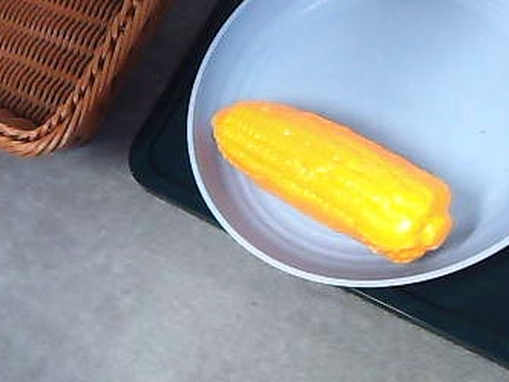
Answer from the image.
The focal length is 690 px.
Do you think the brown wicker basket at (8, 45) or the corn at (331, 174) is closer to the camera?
The corn
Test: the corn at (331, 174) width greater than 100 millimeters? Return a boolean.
False
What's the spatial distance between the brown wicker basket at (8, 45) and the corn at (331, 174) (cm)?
~26.6 centimeters
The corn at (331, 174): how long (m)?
~0.131 meters
